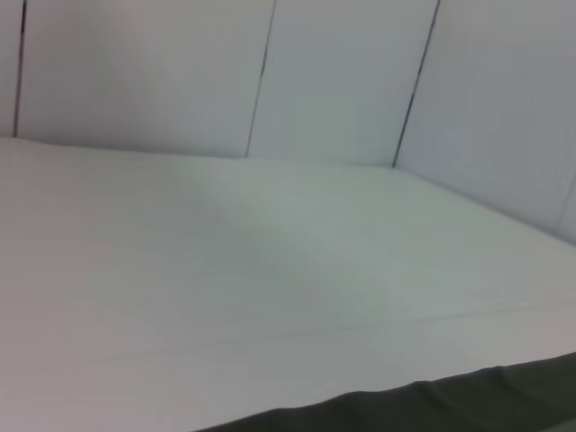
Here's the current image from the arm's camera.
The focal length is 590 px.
depth at the point at x=264, y=252: 670 mm
depth at the point at x=478, y=218: 1037 mm
depth at the point at x=421, y=54: 1238 mm
depth at the point at x=262, y=64: 1025 mm
